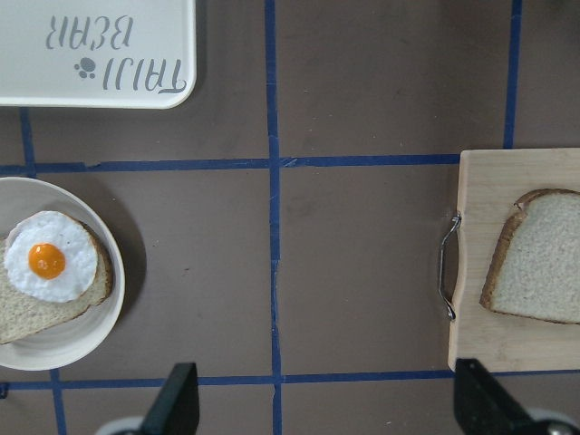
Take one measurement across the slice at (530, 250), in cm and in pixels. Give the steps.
Real size ≈ 12.9 cm
Endpoints: (530, 192), (530, 316)
Size in pixels = 316 − 192 = 124 px
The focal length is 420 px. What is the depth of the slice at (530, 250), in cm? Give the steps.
Distance from the camera = focal length × real size / size in pixels = 420 × 12.9 / 124 = 43.7 cm
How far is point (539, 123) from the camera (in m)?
0.423
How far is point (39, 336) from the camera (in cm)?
44.9
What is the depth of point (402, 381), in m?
0.471
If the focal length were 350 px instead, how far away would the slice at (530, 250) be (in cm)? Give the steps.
Distance from the camera = focal length × real size / size in pixels = 350 × 12.9 / 124 = 36.4 cm
